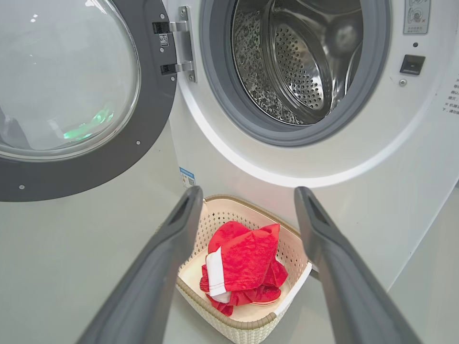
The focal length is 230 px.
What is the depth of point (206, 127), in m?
0.53
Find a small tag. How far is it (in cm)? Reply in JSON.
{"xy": [163, 40], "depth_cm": 42.1}
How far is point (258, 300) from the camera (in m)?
0.47
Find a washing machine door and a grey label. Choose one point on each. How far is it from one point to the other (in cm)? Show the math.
Washing machine door: at (53, 177), depth ≈ 38.2 cm
Grey label: at (416, 16), depth ≈ 24.2 cm
Difference across the image ≈ 52.8 cm
Depth difference = 38.2 - 24.2 = 14.0 cm
Straight-line distance = √(difference across the image² + depth difference²) = √(52.8² + 14.0²) = 54.6 cm
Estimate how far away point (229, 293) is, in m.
0.44
